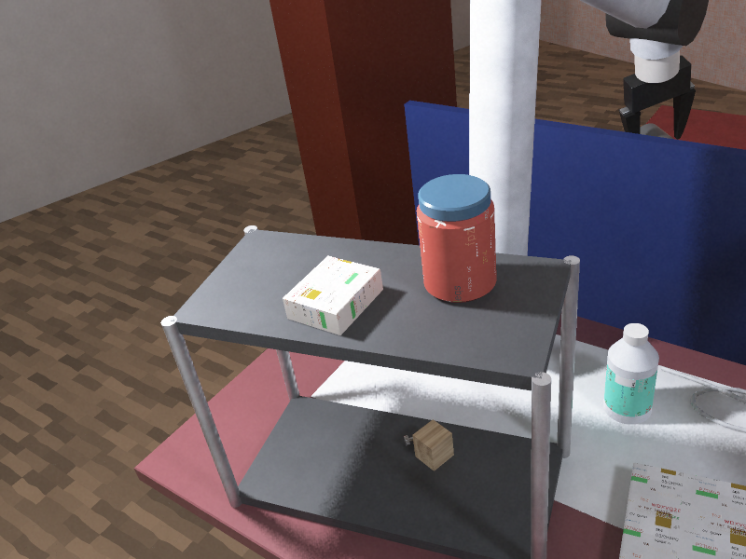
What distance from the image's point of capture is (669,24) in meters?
1.070

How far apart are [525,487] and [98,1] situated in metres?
2.899

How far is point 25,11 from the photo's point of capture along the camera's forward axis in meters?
2.894

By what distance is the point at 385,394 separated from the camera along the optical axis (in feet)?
3.548

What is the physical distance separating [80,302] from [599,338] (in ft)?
6.656

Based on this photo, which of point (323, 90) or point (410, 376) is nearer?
point (410, 376)

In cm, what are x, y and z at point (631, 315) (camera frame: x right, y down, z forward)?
(47.7, 6.6, 133.0)

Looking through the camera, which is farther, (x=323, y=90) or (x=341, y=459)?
(x=323, y=90)

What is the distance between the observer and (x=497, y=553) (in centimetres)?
82.8

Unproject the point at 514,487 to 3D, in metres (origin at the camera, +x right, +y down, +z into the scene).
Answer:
(0.176, 0.259, 0.898)

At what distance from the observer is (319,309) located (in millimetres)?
712

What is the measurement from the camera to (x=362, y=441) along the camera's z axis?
3.250 feet

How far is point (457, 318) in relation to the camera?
0.718 metres

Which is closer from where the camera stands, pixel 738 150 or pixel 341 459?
pixel 341 459

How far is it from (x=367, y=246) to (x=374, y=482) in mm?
313

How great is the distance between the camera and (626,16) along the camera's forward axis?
1.036 meters

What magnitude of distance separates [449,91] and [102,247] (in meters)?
1.531
